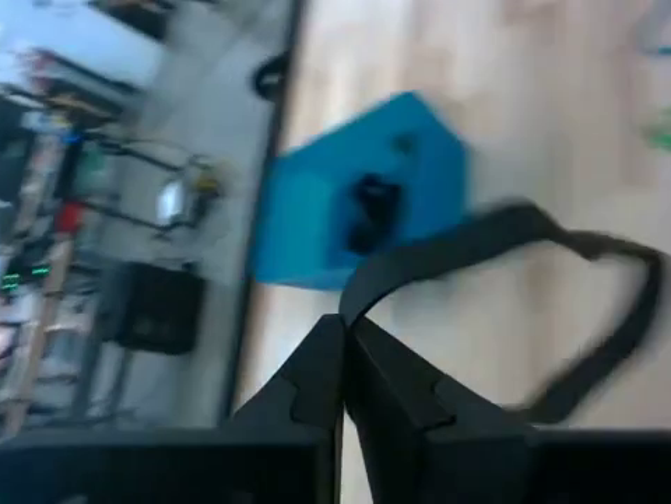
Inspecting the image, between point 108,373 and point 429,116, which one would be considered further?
point 108,373

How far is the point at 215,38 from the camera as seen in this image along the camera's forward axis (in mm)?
4044

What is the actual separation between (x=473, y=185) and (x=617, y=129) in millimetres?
93

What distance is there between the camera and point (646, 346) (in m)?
0.224

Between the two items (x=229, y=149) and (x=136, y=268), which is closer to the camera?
(x=136, y=268)

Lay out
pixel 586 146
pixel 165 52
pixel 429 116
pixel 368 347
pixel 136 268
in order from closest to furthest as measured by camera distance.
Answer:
pixel 368 347 < pixel 586 146 < pixel 429 116 < pixel 136 268 < pixel 165 52

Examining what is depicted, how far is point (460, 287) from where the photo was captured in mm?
316

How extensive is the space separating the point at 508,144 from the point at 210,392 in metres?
2.347

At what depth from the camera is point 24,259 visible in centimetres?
282.1

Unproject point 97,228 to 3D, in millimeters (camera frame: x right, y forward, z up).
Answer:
(-2040, 3727, 198)

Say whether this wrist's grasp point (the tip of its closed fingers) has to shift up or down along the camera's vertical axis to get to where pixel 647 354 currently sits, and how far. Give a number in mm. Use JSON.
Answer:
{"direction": "down", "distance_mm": 29}

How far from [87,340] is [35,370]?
0.319m

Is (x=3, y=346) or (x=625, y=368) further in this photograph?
(x=3, y=346)

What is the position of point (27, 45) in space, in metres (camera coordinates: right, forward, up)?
(-3.037, 4.233, 2.034)

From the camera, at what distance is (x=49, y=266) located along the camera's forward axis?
2.608 metres

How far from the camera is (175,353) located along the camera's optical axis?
2.639 m

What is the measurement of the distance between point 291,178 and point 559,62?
239mm

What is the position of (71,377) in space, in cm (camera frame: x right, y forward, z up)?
(-161.9, 265.1, -76.8)

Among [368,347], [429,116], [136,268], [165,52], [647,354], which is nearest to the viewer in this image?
[368,347]

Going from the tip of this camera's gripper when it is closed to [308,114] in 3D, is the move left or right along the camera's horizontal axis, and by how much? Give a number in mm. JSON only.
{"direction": "left", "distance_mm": 37}

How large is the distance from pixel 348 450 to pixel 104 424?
305.2 cm

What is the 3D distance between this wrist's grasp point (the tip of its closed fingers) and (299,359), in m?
0.031

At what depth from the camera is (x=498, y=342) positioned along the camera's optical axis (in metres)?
0.283

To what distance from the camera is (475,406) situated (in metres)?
0.065

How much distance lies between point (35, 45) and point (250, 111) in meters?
2.947

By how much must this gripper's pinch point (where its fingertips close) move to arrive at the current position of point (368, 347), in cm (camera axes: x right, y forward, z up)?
(0.4, -2.3, 0.2)

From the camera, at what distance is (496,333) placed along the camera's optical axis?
28.6 cm
